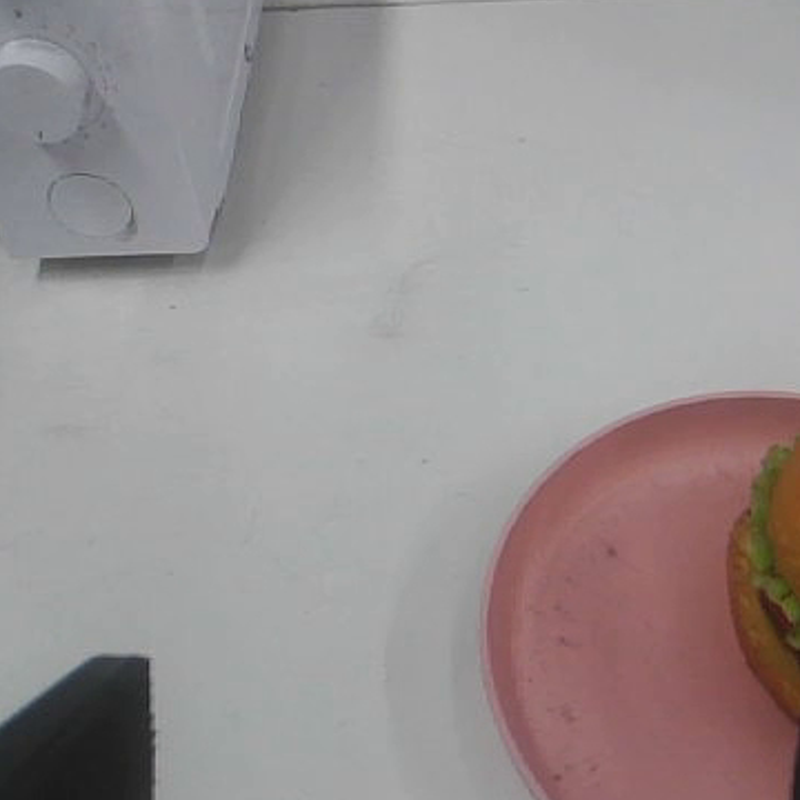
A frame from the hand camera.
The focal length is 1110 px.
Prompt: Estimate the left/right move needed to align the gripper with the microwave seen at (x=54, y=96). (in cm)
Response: left 15.6

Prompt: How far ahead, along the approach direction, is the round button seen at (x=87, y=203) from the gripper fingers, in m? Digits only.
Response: 0.400

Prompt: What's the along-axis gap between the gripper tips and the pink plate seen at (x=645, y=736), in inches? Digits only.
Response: 8.0

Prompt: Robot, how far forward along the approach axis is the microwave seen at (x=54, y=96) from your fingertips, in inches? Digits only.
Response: 14.0

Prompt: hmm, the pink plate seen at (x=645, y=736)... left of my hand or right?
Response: right

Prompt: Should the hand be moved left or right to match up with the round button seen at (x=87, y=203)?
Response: left

